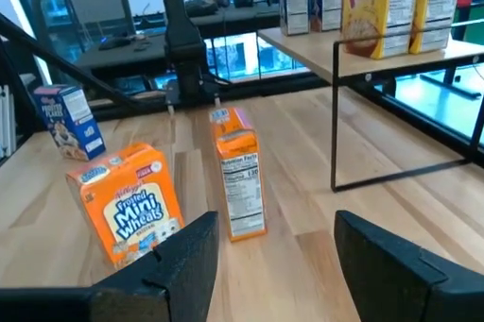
### Panning which way, left or right, would bring the yellow box at pixel x=440, y=14 through the centre of the view before it exits?
right

### If the left and right halves of the photo were swapped, would the orange box at pixel x=120, y=187 end up in the right half?
yes

